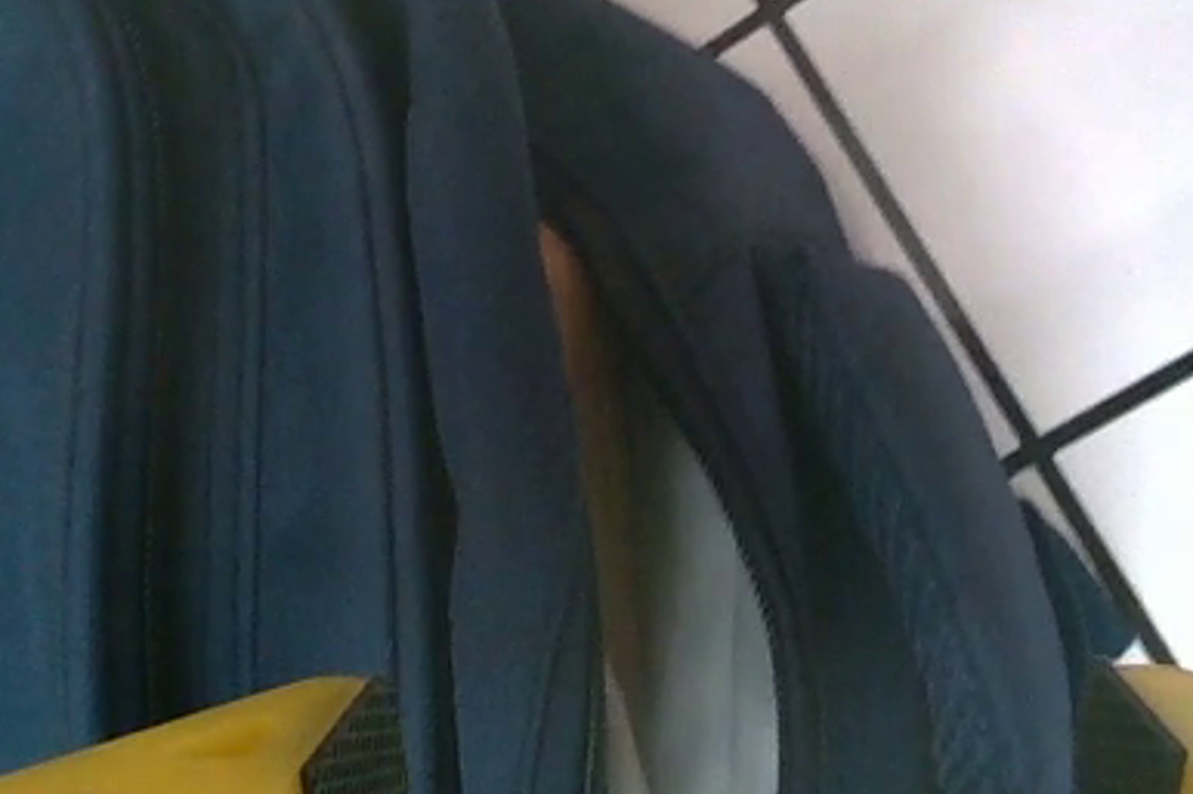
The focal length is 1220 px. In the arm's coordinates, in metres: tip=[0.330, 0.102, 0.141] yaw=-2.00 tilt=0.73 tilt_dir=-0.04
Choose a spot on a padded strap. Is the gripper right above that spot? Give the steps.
Padded strap: pixel (944, 554)
Where the gripper would land: (902, 657)
Offset right in the picture ≈ 0.005 m
Offset up in the picture ≈ 0.012 m
Picture right, in the arm's axes = (cos(yaw), sin(yaw)) = (cos(-2.00), sin(-2.00)) = (-0.416, -0.909)
Picture up, in the arm's axes = (-sin(yaw), cos(yaw)) = (0.909, -0.416)
Move = offset right × picture right + offset up × picture up = 0.005 × (-0.416, -0.909) + 0.012 × (0.909, -0.416) = (0.009, -0.010) m
New position = tip + move = (0.330, 0.102) + (0.009, -0.010) = (0.339, 0.092) m
Length of the move = √(0.009² + (-0.010)²) = 0.013 m
Lined up (within 0.02 m)? 0.013 < 0.02, so yes
